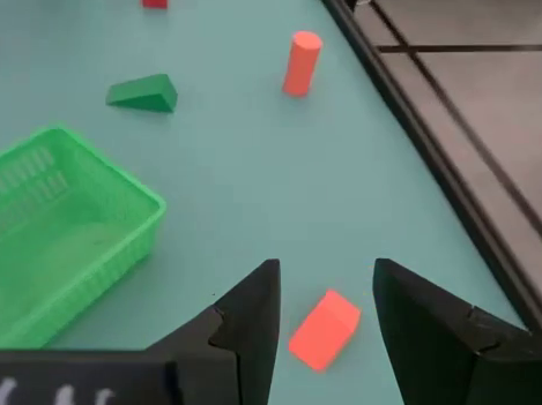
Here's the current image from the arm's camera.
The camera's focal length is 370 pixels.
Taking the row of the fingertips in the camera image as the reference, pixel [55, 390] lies below it.
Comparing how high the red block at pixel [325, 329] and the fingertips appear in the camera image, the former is lower.
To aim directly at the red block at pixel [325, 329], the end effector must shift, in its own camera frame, down.
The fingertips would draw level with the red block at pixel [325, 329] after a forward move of 11.2 centimetres.
